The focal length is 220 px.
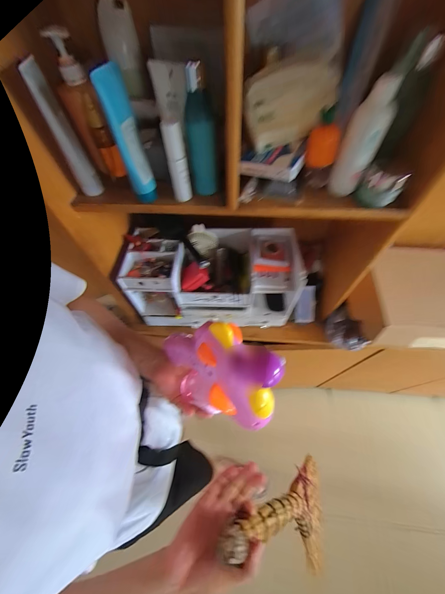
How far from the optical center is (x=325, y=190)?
0.405m

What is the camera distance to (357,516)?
99.9 cm

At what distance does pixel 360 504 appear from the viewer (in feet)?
3.310

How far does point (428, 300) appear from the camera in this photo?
0.589m

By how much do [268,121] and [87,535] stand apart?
58.7 centimetres

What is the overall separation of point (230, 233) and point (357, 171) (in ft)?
1.087

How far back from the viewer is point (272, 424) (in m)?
1.112

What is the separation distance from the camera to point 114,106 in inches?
11.46

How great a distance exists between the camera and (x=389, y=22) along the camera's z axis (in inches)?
13.43

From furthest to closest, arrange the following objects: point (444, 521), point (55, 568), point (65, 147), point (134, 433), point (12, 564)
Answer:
1. point (444, 521)
2. point (65, 147)
3. point (134, 433)
4. point (55, 568)
5. point (12, 564)

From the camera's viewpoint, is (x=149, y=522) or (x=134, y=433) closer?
(x=134, y=433)

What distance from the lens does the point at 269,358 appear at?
0.227 m

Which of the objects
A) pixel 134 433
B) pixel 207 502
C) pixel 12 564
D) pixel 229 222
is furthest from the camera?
pixel 229 222

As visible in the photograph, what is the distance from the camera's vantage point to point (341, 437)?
105.1cm

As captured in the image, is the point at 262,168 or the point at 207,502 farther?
the point at 262,168

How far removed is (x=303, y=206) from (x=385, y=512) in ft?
4.644

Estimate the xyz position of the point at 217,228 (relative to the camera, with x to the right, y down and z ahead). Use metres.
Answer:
(-0.013, -0.188, 0.611)

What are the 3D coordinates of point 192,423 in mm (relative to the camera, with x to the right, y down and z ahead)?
(-162, 681, 1187)

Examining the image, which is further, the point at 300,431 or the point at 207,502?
the point at 300,431

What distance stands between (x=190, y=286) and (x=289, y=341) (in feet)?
1.178

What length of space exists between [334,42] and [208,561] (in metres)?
0.772

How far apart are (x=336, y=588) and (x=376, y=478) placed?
0.511 meters

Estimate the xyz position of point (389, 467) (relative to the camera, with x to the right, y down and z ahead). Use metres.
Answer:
(0.766, 0.781, 1.011)
